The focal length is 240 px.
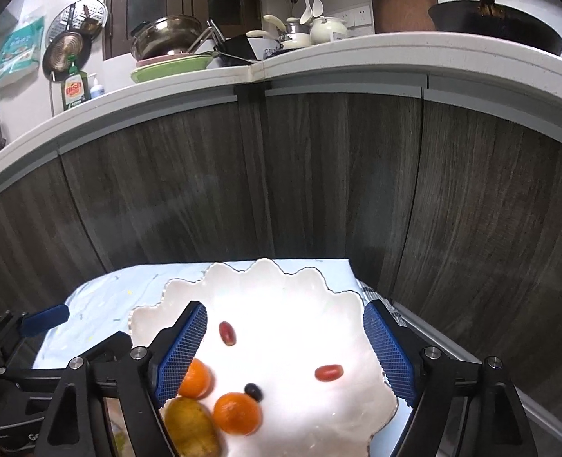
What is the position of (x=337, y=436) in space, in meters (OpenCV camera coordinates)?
(0.049, 0.183, 0.149)

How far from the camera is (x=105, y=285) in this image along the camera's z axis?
0.370m

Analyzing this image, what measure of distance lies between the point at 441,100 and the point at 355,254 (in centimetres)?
29.1

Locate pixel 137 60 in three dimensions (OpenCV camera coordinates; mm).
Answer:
(-504, -595, 581)

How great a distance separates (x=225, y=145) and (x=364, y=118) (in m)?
0.324

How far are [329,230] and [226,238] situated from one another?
280 mm

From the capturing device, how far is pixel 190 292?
285 mm

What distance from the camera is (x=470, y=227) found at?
21.3cm

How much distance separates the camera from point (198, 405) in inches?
6.99

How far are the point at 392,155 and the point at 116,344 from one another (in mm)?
342

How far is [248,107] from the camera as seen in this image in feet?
1.636

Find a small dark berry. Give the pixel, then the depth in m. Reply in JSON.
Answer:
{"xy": [253, 391], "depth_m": 0.202}

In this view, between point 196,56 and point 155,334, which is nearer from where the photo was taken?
point 155,334

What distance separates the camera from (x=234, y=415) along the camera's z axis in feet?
0.534

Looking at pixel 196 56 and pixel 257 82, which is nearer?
pixel 257 82

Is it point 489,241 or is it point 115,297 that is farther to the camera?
point 115,297

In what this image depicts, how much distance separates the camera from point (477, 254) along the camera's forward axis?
213 millimetres

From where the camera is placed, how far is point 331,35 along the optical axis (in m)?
0.632
